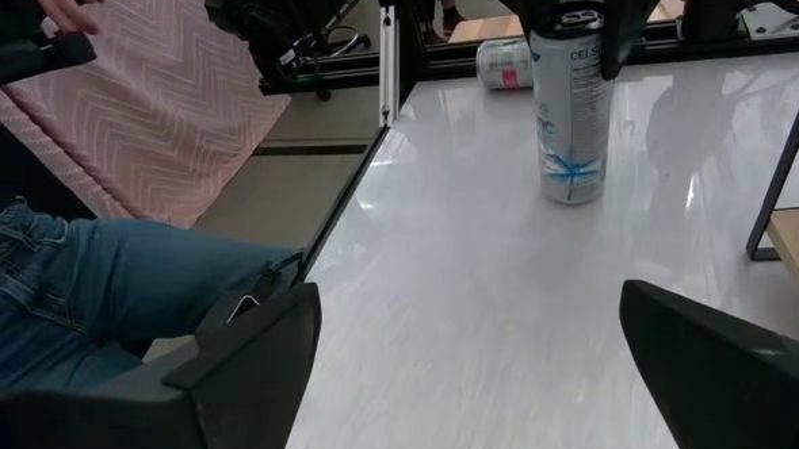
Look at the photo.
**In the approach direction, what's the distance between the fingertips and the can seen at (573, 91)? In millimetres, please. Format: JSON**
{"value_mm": 234}

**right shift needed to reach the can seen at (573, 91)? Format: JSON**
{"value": true}

